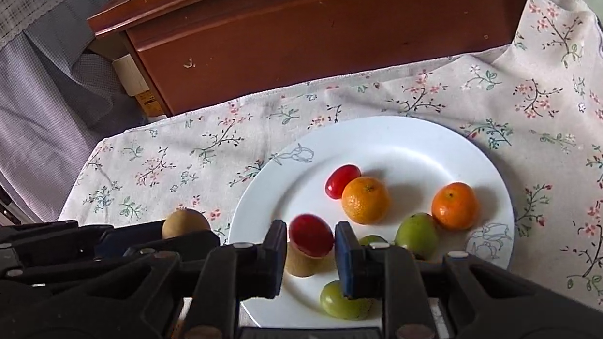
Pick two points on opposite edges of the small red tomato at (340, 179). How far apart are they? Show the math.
Actual span ≈ 3.0 cm
Opposite edges: (327, 195), (354, 165)
Apparent span = √((354 − 327)² + (195 − 165)²) = 40 px
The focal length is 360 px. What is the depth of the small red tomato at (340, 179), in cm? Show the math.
Depth = focal length × actual span ÷ apparent span = 360 × 3.0 ÷ 40 = 27.0 cm
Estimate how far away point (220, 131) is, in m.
0.381
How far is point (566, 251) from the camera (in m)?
0.187
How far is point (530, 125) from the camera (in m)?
0.272
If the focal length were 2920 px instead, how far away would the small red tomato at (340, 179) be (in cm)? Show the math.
Depth = focal length × actual span ÷ apparent span = 2920 × 3.0 ÷ 40 = 219.0 cm
